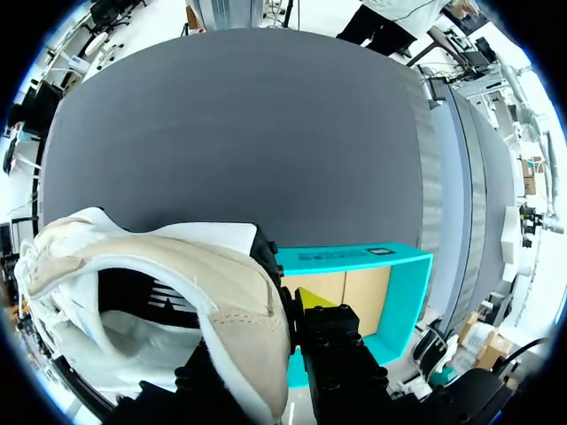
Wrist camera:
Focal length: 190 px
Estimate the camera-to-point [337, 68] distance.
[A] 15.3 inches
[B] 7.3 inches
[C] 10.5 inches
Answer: [A]
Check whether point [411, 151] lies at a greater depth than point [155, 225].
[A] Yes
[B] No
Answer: [A]
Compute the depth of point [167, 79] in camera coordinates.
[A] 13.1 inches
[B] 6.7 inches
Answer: [A]
